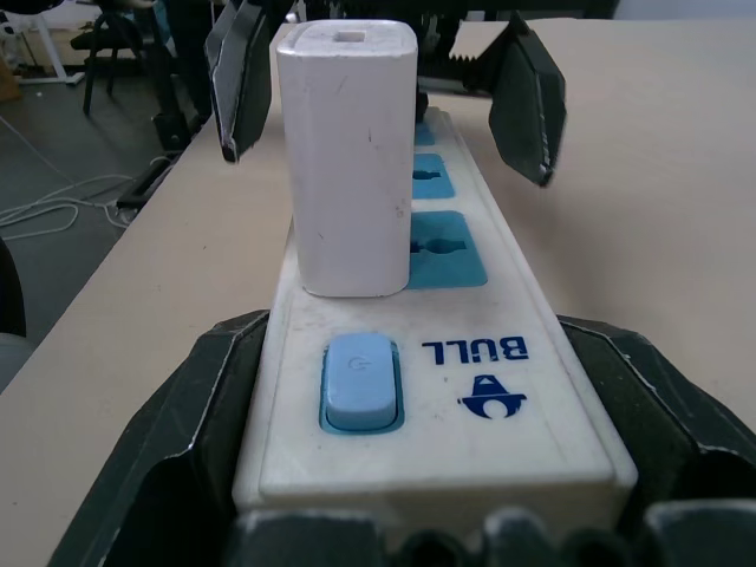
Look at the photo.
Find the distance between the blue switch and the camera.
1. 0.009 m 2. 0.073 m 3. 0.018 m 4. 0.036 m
2. 0.073 m
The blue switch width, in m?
0.011 m
